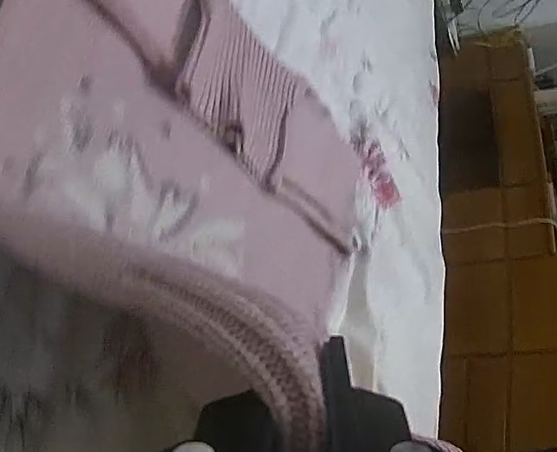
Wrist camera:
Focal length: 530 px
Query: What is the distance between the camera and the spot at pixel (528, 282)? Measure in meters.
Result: About 1.815 meters.
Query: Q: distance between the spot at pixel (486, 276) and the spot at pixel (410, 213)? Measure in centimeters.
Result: About 119.2 centimeters.
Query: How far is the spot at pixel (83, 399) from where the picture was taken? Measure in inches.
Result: About 10.6 inches.
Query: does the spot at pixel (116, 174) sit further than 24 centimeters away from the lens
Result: Yes.
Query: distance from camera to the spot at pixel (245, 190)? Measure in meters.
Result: About 0.457 meters.
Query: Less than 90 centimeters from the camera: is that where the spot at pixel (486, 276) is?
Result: No.
